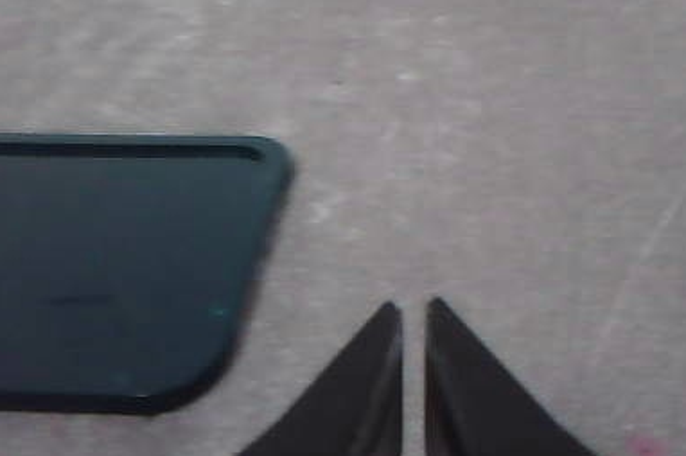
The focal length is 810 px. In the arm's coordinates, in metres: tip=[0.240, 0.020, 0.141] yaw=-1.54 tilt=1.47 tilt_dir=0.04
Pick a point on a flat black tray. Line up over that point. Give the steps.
Flat black tray: at (36, 264)
Going straight down, the gripper lands: below the image
Error right in the image ≈ -0.158 m
Error up in the image ≈ 0.171 m
Image right, in the arm's axes = (cos(yaw), sin(yaw)) = (cos(-1.54), sin(-1.54)) = (0.031, -1.000)
Image up, in the arm's axes = (-sin(yaw), cos(yaw)) = (1.000, 0.031)
Move = error right * image right + error up * image up = -0.158 * (0.031, -1.000) + 0.171 * (1.000, 0.031) = (0.166, 0.163) m
Goal = tip + move = (0.240, 0.020) + (0.166, 0.163) = (0.406, 0.183) m
Length of the move = sqrt(0.166^2 + 0.163^2) = 0.233 m
Already lined up (within 0.02 m)? 0.233 >= 0.02, so no
